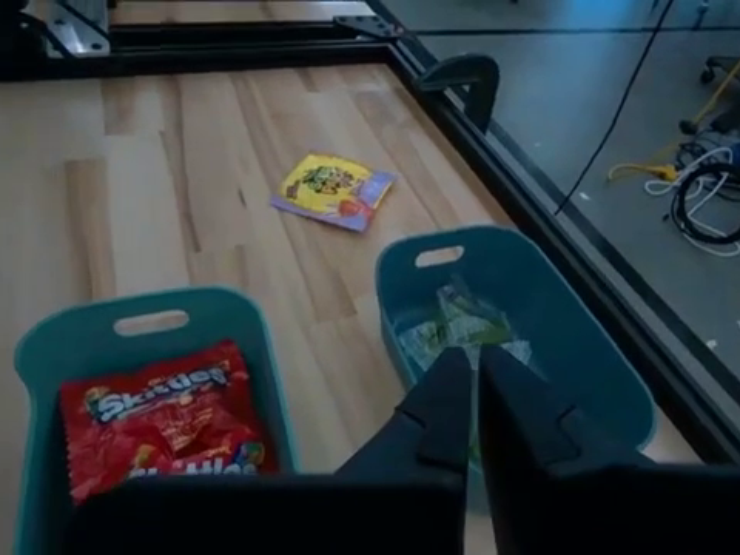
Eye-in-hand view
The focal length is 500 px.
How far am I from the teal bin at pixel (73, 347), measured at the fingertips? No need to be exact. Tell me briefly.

8 in in a straight line.

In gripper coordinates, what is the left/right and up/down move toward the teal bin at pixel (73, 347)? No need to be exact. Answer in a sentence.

Shift 7 in left and 2 in down.

